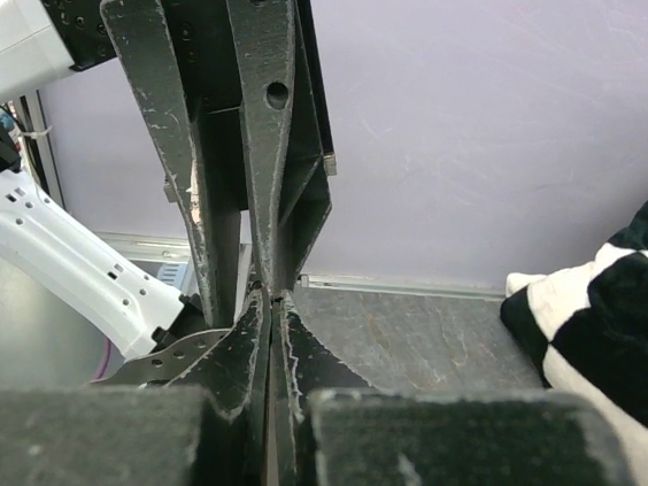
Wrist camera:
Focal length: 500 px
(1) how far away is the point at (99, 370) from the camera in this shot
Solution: 54.6 centimeters
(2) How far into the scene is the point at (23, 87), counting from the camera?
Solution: 29.9 centimeters
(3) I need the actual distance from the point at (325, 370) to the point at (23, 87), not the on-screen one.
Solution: 31.1 centimeters
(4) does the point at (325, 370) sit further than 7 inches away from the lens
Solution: nope
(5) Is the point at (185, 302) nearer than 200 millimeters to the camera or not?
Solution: nope
